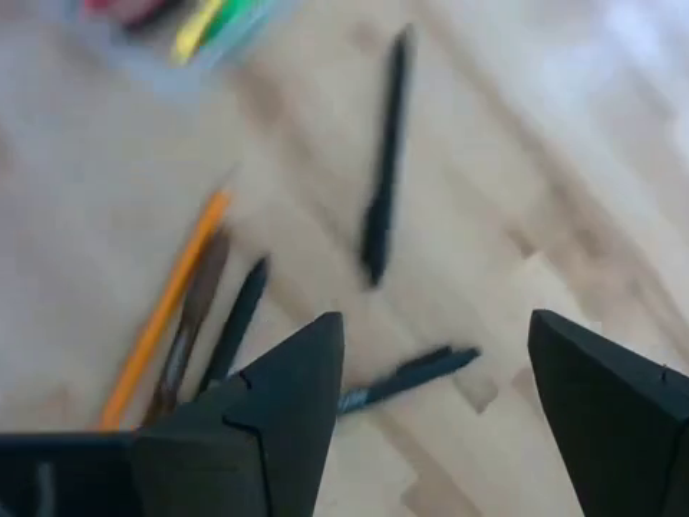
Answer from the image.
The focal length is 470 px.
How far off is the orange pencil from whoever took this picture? 22.2 cm
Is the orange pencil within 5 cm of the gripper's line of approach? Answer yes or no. no
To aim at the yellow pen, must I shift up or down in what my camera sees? up
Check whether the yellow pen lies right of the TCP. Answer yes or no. no
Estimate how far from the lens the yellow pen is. 22.7 cm
